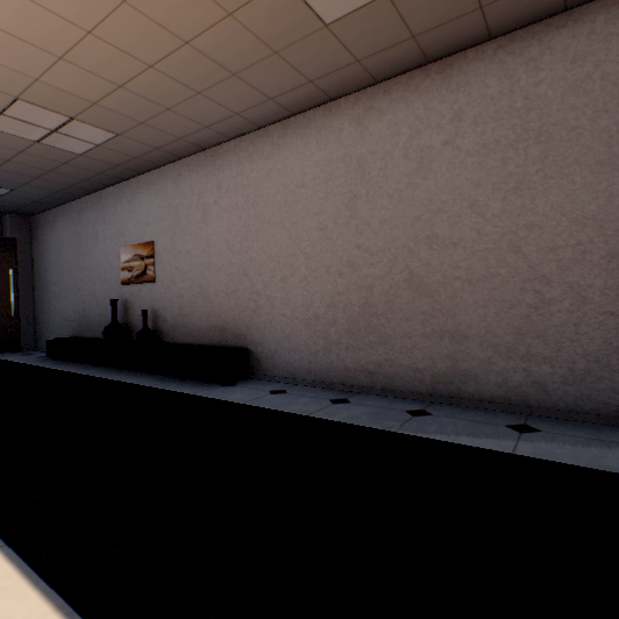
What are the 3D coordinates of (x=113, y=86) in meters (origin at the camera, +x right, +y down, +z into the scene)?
(-1.85, -2.10, 3.63)

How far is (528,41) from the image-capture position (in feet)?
9.34

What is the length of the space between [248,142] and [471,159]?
8.87 feet

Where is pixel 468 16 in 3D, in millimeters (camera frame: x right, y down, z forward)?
(1178, -2159, 2756)

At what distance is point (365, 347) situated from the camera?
12.2 feet

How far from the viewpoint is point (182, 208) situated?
5.40 metres

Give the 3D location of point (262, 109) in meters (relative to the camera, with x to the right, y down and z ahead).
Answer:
(-0.50, -2.14, 4.06)

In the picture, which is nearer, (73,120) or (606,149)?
(606,149)

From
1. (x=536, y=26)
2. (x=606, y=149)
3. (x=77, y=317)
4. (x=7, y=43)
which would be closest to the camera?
(x=606, y=149)

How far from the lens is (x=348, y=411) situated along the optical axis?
122 inches

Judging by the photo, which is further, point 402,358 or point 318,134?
point 318,134

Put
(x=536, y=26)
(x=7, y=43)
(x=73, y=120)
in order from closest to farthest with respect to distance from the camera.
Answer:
(x=536, y=26), (x=7, y=43), (x=73, y=120)

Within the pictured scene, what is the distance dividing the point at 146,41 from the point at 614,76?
3475mm

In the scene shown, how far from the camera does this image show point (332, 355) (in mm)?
3955

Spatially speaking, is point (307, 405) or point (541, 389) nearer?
point (541, 389)

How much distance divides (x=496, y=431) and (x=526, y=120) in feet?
7.76

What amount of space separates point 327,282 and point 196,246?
2252 millimetres

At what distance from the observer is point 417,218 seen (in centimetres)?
339

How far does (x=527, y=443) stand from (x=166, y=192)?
5.45 m

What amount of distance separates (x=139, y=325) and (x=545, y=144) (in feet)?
19.2

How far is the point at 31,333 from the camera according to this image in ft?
28.0

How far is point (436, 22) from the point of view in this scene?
2814mm

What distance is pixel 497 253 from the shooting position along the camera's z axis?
3.00m
